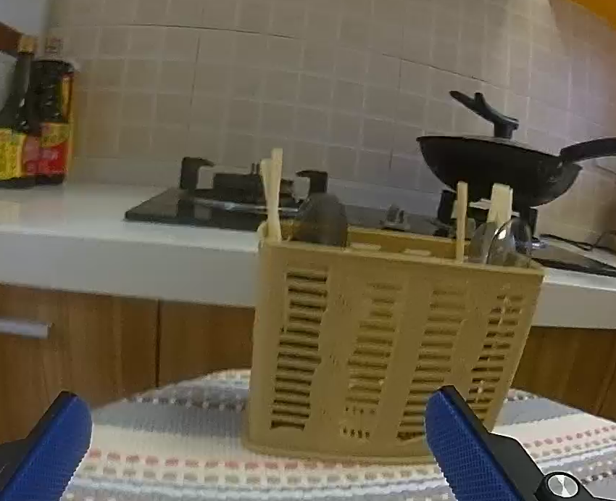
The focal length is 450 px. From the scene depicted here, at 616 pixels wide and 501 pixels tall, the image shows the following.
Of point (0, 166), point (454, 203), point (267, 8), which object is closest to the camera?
point (0, 166)

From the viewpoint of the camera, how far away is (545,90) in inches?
40.80

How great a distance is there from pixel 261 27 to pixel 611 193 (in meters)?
1.10

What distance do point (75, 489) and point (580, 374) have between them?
0.58 meters

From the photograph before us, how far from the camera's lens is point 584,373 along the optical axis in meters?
0.50

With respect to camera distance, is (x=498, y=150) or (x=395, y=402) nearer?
(x=395, y=402)

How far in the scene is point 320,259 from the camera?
0.25 metres

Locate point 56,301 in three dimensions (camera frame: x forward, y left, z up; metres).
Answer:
(0.360, 0.229, -0.045)

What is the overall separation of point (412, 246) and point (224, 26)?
77.5cm

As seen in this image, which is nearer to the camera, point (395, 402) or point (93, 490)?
point (93, 490)

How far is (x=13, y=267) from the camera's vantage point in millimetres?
335

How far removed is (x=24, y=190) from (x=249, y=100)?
0.50m

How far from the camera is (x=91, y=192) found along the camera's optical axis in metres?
0.69

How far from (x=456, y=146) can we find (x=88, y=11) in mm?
818

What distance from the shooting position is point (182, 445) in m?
0.27

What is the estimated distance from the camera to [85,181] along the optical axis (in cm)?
87.8

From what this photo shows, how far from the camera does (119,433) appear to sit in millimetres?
271

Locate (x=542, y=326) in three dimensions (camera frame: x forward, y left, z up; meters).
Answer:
(0.462, -0.275, -0.084)

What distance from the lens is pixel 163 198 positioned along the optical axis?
2.019 ft

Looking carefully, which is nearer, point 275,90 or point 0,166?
point 0,166

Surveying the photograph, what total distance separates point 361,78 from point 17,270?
828 mm

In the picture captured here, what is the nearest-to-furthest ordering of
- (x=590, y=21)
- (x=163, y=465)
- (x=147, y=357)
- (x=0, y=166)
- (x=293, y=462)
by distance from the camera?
1. (x=163, y=465)
2. (x=293, y=462)
3. (x=147, y=357)
4. (x=0, y=166)
5. (x=590, y=21)

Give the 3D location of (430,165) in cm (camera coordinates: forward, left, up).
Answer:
(77.6, -22.2, 15.3)
